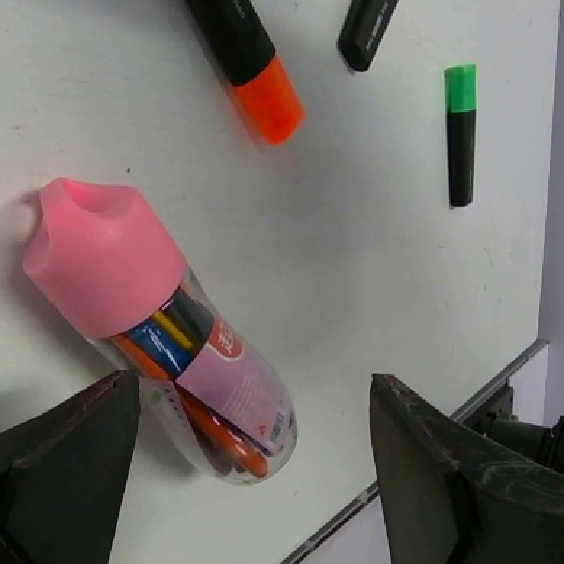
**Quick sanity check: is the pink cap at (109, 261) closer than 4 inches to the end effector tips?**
yes

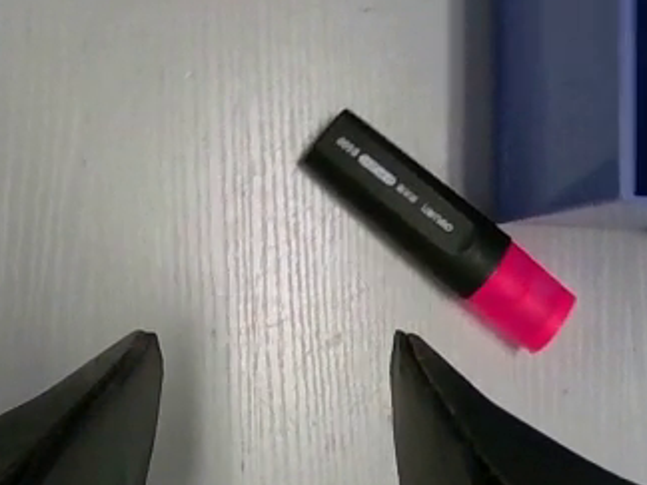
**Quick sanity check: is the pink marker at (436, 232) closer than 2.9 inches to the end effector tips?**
no

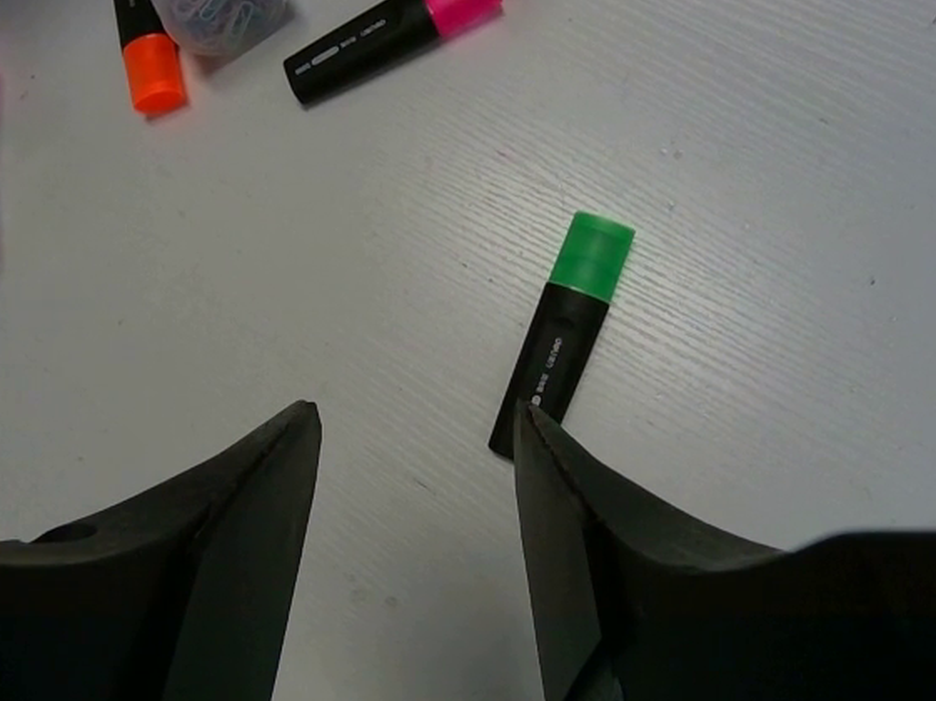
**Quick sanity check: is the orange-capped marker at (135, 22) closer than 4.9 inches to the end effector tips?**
no

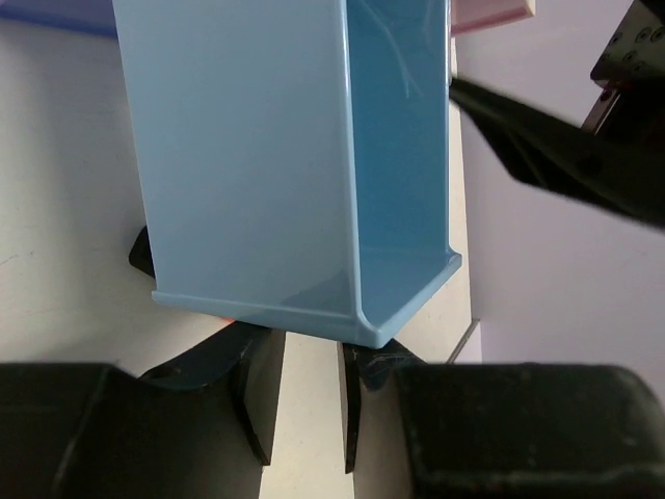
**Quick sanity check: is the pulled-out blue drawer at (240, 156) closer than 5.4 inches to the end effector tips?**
yes

